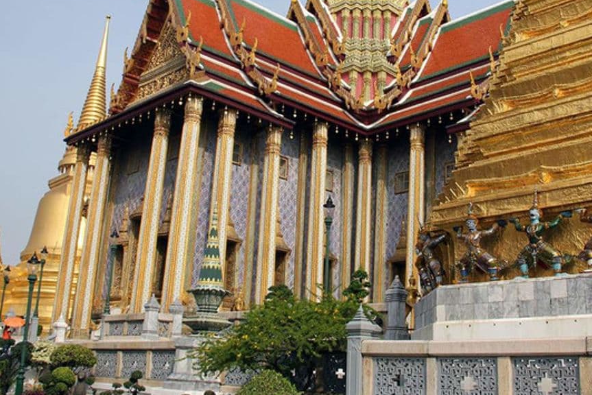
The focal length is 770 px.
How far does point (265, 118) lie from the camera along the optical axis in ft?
71.0

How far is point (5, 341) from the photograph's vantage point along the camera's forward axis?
15.9 meters

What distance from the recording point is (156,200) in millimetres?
20775

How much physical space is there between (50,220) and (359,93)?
17773 mm

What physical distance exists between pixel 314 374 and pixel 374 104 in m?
15.4

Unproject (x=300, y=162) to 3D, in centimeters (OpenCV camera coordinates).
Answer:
(13, -106, 2348)

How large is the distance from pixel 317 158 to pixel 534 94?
39.4ft

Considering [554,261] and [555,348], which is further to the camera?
[554,261]

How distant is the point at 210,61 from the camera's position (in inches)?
863

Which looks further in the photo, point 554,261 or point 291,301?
point 291,301

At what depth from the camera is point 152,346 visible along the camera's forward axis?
45.0 ft

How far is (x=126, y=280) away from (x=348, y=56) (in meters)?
10.8

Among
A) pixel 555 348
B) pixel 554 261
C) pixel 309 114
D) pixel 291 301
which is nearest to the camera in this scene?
pixel 555 348

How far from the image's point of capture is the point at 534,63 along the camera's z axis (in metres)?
11.4

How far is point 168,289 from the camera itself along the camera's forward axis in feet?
63.5

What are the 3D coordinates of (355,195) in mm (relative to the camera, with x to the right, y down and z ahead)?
(1877, -55, 24190)

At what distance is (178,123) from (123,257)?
4258 mm

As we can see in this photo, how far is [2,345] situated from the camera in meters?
15.9

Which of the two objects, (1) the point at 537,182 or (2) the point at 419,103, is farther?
(2) the point at 419,103

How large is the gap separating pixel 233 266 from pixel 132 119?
5.46 m

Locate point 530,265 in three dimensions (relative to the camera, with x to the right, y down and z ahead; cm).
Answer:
(293, 85, 957)

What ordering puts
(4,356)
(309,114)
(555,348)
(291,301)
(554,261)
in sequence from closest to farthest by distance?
1. (555,348)
2. (554,261)
3. (291,301)
4. (4,356)
5. (309,114)

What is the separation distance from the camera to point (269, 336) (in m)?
10.1
